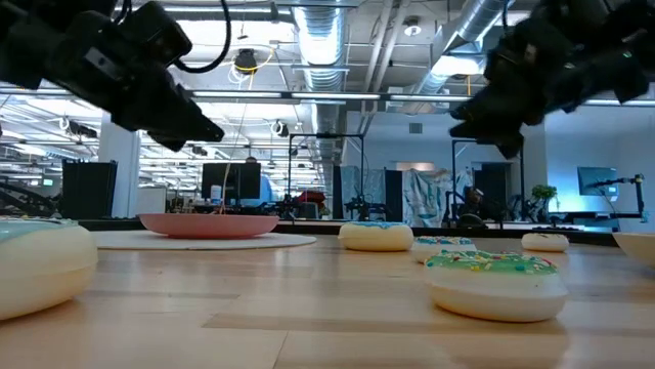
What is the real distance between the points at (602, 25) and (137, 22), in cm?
48.5
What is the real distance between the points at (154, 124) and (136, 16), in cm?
10.2
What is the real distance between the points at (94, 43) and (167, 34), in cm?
9.9
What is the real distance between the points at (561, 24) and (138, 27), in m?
0.456
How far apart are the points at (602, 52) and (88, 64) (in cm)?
50.2
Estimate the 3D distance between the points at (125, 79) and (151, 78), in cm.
2.0
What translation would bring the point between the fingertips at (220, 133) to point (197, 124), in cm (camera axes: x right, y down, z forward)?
-1.9, -0.7, -0.9
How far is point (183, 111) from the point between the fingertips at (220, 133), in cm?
3.7
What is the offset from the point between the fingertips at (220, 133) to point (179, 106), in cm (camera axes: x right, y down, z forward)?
-3.4, -2.3, -1.1
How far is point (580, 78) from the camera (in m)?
0.365
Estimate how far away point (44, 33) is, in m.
0.296
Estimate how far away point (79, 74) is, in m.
0.250
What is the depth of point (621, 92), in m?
0.396
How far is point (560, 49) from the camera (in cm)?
30.5
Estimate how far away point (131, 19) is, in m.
0.303
